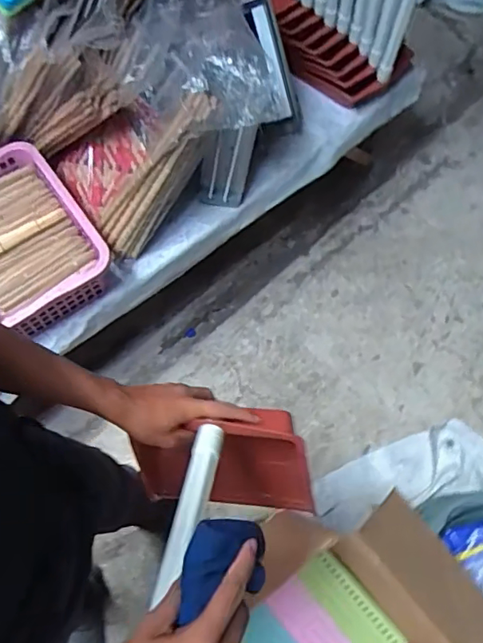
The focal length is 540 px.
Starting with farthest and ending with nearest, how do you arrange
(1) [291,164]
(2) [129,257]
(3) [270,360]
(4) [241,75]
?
(3) [270,360] > (1) [291,164] > (2) [129,257] > (4) [241,75]

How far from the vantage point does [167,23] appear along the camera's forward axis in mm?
1159

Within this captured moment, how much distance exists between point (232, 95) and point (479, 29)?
142.6 cm

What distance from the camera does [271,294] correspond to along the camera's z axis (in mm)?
1682

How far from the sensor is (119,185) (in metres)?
1.178

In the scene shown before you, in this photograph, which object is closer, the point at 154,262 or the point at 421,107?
the point at 154,262

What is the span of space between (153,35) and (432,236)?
3.512ft

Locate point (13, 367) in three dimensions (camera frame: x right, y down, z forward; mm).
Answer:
(-222, 45, 510)

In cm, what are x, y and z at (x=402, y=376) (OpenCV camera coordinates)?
(47.3, 16.6, 160.0)

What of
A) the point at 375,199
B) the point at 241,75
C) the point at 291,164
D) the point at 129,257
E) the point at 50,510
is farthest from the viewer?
the point at 375,199

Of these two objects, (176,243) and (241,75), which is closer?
(241,75)

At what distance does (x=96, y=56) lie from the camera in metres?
1.014

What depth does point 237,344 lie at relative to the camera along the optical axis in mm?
1624

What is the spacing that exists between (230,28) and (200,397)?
0.753 m

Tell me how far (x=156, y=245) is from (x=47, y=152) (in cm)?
31.1

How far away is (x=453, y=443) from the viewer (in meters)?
1.496

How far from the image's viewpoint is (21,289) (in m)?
1.118

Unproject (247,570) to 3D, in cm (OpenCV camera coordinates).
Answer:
(0.5, 20.9, 43.6)

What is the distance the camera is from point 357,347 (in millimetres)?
1624

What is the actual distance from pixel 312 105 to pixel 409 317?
0.686 m

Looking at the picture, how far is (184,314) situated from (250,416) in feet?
3.340

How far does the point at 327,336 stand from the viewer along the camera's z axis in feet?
5.364
